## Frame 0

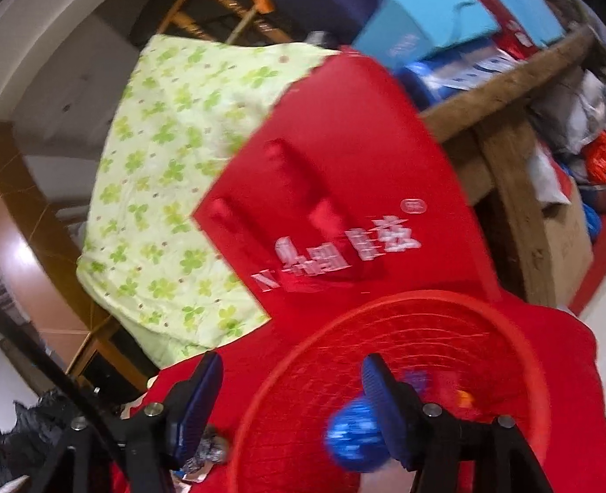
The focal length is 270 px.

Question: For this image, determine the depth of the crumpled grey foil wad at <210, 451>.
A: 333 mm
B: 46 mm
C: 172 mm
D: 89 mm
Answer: A: 333 mm

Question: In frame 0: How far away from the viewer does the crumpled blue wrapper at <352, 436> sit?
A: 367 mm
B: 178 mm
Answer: B: 178 mm

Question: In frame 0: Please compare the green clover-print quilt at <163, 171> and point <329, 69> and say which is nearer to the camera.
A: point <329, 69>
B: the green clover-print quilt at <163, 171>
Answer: A: point <329, 69>

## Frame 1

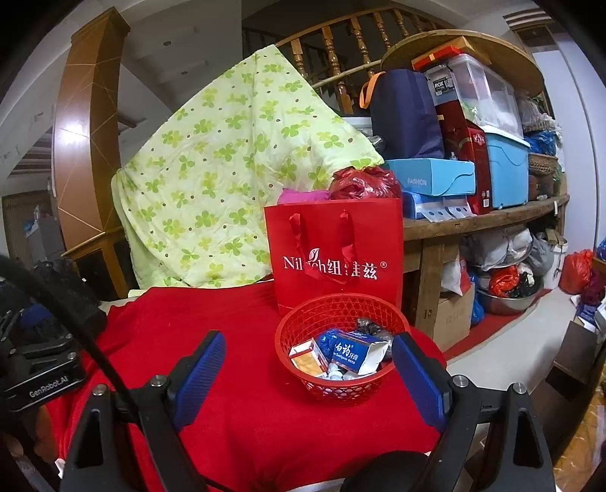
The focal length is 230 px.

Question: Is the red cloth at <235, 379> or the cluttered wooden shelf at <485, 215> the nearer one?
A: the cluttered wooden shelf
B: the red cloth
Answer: B: the red cloth

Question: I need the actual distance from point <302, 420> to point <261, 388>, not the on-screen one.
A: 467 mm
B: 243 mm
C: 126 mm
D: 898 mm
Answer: C: 126 mm

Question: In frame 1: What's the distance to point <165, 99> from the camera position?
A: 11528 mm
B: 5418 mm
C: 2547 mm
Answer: C: 2547 mm

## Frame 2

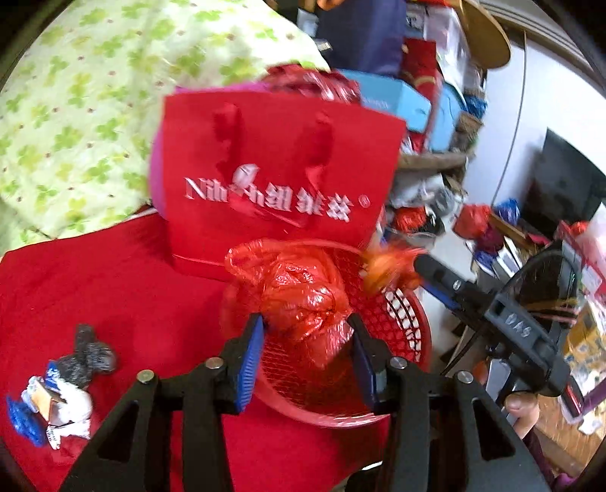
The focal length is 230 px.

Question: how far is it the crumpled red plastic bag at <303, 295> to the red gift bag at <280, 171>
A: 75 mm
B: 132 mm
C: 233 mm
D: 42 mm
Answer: C: 233 mm

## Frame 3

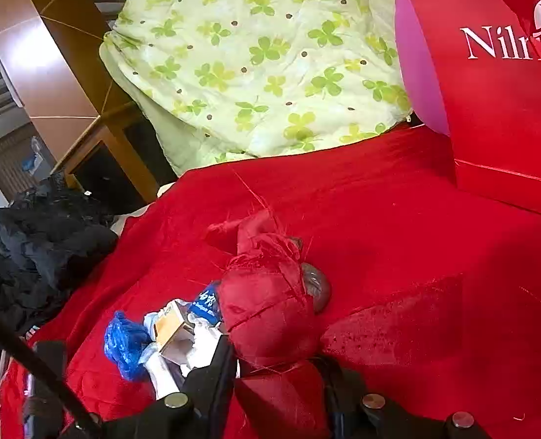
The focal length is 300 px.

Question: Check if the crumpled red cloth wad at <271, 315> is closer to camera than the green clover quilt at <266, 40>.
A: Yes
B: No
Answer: A: Yes

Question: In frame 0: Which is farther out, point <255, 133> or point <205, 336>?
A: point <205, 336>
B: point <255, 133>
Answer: A: point <205, 336>

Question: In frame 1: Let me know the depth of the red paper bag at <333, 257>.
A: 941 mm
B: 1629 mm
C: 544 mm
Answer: C: 544 mm

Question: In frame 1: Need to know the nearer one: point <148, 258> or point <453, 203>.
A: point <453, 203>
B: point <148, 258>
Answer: A: point <453, 203>

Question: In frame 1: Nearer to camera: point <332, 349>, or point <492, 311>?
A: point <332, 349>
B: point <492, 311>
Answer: A: point <332, 349>

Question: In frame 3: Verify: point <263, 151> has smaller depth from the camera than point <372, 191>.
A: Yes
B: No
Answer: B: No

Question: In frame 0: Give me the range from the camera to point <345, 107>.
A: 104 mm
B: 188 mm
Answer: B: 188 mm

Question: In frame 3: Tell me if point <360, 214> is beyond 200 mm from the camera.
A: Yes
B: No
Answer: A: Yes

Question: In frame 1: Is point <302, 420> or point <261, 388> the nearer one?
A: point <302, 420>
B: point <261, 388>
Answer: A: point <302, 420>

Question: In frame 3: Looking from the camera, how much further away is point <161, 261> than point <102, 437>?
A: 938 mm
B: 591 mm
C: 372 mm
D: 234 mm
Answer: B: 591 mm

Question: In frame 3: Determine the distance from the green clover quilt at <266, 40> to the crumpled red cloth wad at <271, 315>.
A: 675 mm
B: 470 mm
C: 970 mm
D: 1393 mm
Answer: C: 970 mm

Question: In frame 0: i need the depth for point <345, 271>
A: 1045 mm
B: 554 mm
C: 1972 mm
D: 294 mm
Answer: D: 294 mm

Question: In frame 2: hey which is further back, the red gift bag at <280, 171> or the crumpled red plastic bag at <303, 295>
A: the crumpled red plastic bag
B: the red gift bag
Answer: B: the red gift bag

